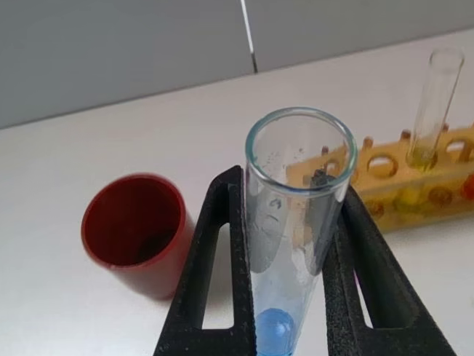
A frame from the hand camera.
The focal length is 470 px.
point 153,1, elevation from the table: 12 cm
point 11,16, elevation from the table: 14 cm
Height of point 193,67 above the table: 3 cm
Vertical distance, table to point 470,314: 0 cm
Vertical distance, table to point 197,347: 31 cm
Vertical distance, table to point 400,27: 3 cm
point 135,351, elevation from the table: 0 cm
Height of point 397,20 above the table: 4 cm
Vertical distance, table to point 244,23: 8 cm
